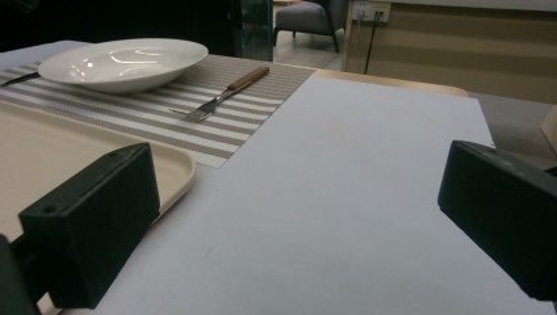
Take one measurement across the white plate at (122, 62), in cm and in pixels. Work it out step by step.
Physical size: about 19.1 cm
Opposite edges: (40, 74), (202, 59)
Apparent size = sqrt((202 - 40)^2 + (74 - 59)^2) = 163 px
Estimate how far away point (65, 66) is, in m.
0.383
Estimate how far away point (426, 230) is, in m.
0.183
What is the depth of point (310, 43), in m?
3.595
